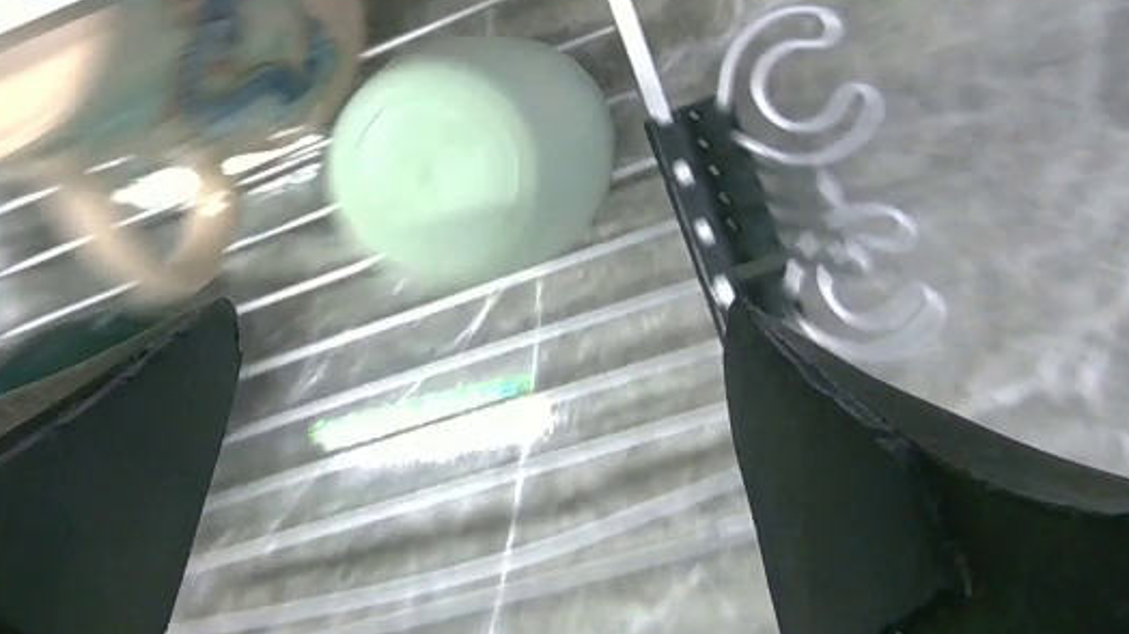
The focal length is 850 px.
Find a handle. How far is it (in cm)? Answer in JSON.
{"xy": [85, 210], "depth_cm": 22.3}
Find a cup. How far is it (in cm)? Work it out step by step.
Location: (472, 152)
Opposite edges: (470, 39), (470, 283)
Size in the image = 283 - 39 = 244 px
Real size ≈ 5.9 cm
Distance from the camera = focal length × real size / size in the image = 850 × 5.9 / 244 = 20.6 cm
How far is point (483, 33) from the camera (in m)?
0.339
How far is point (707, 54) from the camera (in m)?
0.327
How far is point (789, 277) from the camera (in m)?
0.270
